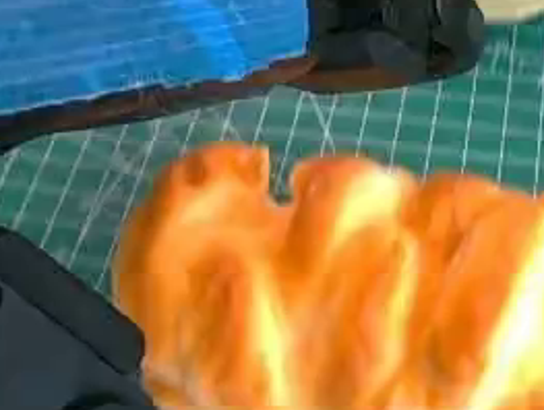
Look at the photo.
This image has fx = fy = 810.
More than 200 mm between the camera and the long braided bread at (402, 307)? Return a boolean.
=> false
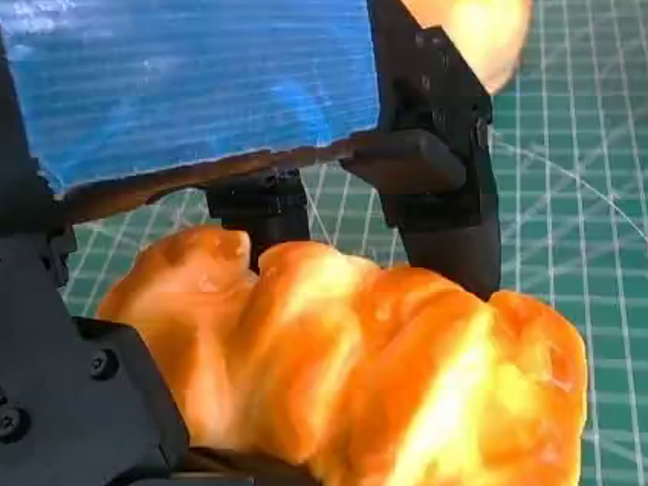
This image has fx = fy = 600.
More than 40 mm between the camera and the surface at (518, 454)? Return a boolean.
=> true
